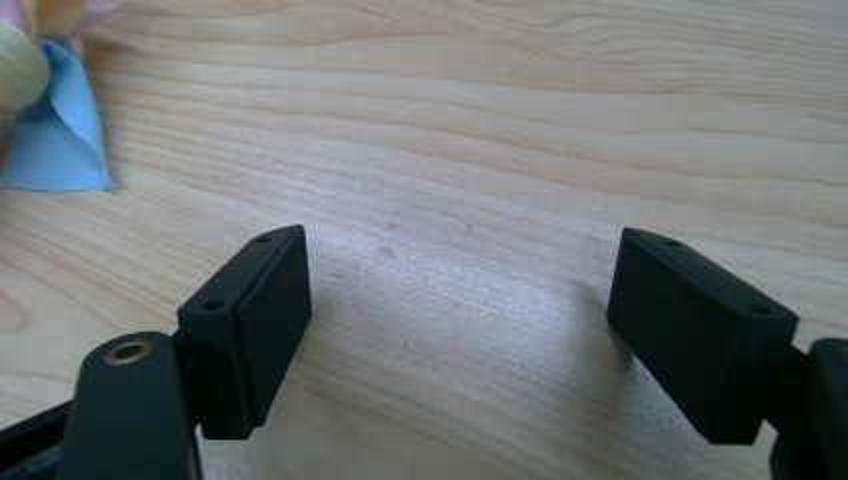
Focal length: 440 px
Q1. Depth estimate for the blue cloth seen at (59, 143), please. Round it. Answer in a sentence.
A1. The range from the camera to the blue cloth seen at (59, 143) is 13 cm.

